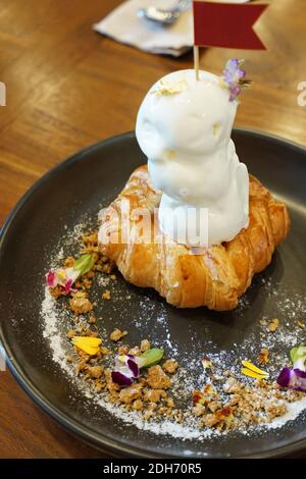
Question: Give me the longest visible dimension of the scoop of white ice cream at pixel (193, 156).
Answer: ~109 millimeters.

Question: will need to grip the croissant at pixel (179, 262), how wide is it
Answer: ~118 millimeters.

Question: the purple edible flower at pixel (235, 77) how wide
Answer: ~16 millimeters.

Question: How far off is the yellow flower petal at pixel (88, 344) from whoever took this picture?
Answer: ~552 millimeters.

